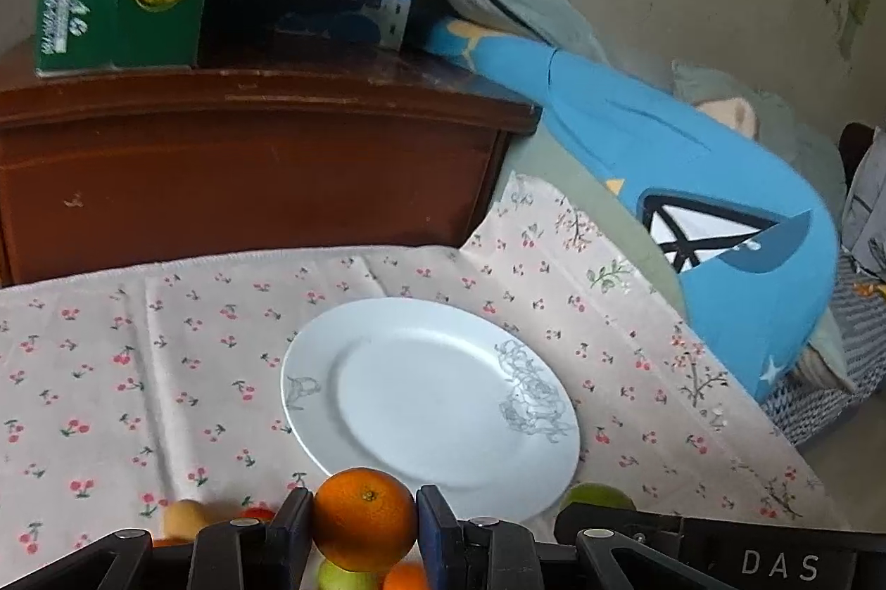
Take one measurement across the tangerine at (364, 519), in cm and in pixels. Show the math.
Physical size ≈ 2.9 cm
Edge pixels: (364, 468), (364, 572)
Size in pixels = 572 − 468 = 104 px
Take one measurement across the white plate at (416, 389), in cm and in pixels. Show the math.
Physical size ≈ 20.3 cm
Edge pixels: (286, 356), (578, 453)
Size in pixels = √((578 − 286)² + (453 − 356)²) = 308 px
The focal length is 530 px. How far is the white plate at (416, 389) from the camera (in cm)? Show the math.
Depth = focal length × physical size ÷ size in pixels = 530 × 20.3 ÷ 308 = 34.9 cm
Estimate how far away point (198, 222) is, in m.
0.392
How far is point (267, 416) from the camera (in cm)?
31.7
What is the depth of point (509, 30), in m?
0.464
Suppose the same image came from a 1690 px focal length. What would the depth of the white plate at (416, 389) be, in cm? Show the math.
Depth = focal length × physical size ÷ size in pixels = 1690 × 20.3 ÷ 308 = 111.4 cm
